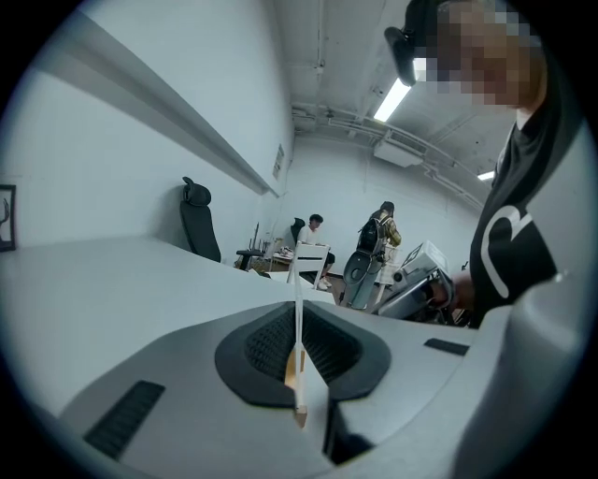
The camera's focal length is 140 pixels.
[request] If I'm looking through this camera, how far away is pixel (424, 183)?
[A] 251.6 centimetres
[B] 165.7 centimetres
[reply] [A]
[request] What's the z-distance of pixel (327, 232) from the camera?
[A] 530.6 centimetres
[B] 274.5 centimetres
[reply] [B]
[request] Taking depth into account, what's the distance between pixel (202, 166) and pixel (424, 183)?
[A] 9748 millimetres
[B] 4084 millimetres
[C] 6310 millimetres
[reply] [B]
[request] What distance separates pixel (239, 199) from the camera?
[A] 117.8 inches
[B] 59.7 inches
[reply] [B]
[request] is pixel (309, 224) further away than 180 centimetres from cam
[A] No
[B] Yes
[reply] [B]
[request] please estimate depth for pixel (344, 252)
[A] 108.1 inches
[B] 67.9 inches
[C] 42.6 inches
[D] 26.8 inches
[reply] [A]
